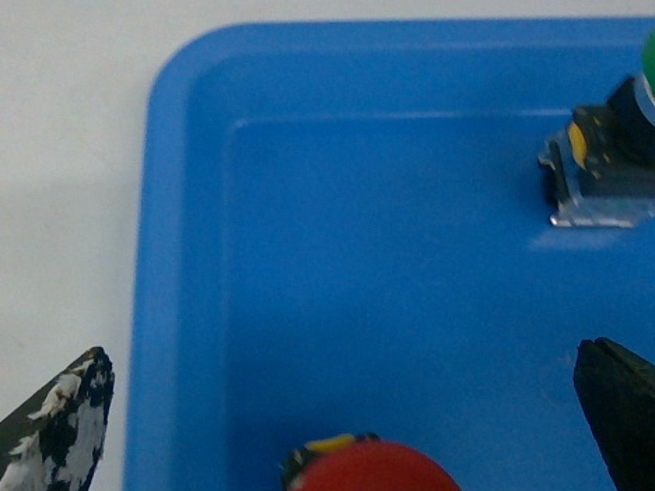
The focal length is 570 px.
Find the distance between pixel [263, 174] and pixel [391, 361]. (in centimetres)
8.4 cm.

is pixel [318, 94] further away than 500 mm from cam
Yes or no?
No.

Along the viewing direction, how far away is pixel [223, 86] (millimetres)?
207 mm.

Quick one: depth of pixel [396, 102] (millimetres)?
224 mm.

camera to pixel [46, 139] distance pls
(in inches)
8.5 in.

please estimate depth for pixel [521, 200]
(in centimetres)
21.7 cm.

